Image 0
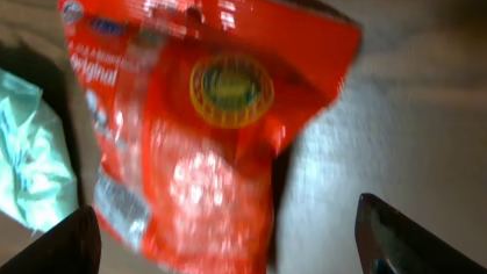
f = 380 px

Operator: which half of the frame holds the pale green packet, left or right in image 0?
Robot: left
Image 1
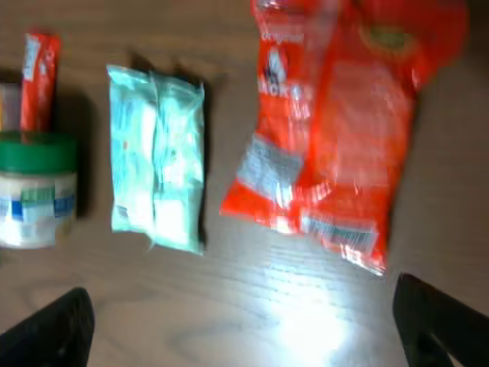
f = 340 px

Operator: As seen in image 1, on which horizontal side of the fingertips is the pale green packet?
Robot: left
